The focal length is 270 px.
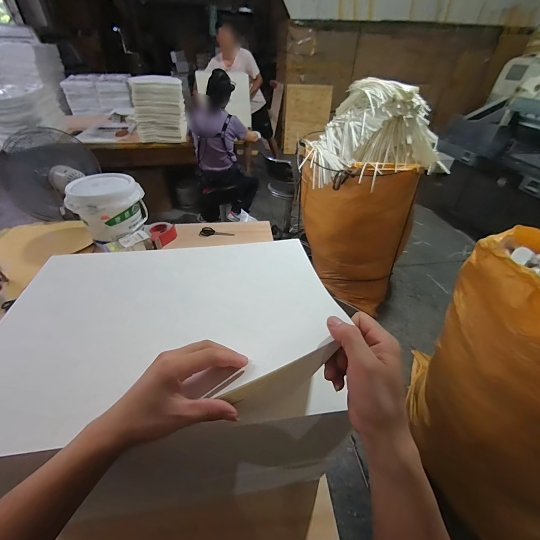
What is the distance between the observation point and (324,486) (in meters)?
0.55

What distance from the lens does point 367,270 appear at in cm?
195.1

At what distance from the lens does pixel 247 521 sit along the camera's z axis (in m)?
0.53

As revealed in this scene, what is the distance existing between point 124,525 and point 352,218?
165.9 cm

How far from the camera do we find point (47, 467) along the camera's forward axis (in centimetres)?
25.7

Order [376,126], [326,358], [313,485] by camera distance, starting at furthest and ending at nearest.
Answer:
[376,126]
[313,485]
[326,358]

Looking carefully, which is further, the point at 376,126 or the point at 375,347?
the point at 376,126

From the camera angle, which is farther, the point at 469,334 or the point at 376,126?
the point at 376,126

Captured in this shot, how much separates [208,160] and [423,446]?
2217 mm

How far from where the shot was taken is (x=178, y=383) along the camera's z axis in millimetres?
280

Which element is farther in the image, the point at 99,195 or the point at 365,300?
the point at 365,300

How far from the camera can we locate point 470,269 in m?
0.97

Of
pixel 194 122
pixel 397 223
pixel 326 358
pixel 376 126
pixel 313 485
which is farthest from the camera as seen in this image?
pixel 194 122

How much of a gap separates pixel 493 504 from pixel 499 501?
0.084ft

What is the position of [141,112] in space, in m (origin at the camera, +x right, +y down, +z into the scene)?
(-1.046, -1.284, 2.189)

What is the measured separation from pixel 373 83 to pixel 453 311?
1.34 m

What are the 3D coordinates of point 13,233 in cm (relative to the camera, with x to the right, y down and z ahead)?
(-118.7, -16.8, 124.5)

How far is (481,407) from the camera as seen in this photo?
3.144 feet

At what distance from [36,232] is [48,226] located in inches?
2.12

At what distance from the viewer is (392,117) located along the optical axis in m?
1.37

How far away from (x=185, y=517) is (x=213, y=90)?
88.57 inches

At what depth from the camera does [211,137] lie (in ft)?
6.48

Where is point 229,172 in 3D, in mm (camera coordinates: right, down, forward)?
(-329, -788, 2181)
